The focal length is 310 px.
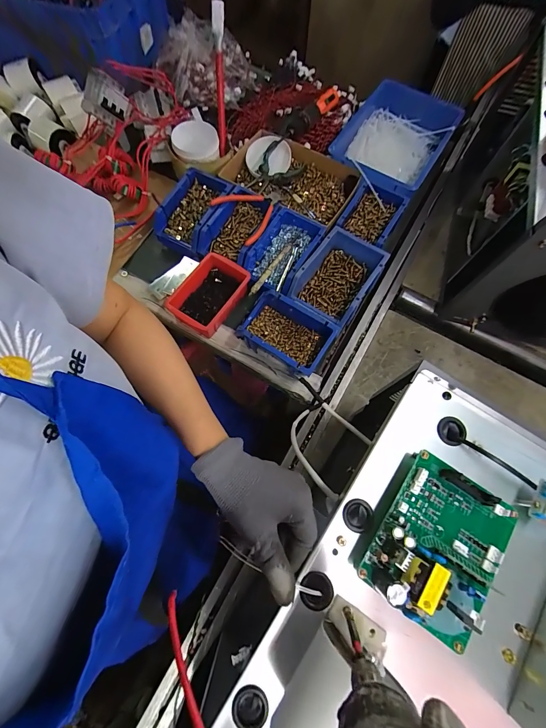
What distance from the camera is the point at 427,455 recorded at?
0.302 metres

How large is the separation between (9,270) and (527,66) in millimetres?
929

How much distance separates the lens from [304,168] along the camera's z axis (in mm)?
691

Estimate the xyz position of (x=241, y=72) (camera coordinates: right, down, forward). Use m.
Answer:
(-0.075, -0.702, 0.750)

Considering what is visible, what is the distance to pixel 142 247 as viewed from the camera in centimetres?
66.6

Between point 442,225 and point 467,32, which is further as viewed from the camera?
point 467,32

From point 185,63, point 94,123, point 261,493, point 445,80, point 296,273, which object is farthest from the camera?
point 445,80

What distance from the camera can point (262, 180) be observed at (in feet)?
2.197

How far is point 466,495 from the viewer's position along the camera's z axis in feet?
0.954

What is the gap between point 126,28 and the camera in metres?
0.869

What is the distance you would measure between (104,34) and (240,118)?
37.2 cm

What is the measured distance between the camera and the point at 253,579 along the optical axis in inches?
20.16

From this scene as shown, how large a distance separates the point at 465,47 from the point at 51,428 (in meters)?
1.347

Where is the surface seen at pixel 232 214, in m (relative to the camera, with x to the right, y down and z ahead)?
(-0.085, -0.313, 0.653)

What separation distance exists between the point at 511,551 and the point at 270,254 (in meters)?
0.570

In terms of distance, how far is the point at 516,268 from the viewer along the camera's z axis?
0.473m

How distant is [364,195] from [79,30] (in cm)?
82.8

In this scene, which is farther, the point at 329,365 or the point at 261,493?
the point at 329,365

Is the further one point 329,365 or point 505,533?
point 329,365

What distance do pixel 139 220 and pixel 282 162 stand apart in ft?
1.087

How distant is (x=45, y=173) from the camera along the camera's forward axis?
0.750 feet

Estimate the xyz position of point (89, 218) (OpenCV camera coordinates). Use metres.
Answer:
(-0.158, -0.125, 0.268)

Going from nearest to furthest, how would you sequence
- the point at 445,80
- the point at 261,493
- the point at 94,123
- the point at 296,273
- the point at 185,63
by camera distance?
the point at 261,493 < the point at 296,273 < the point at 94,123 < the point at 185,63 < the point at 445,80
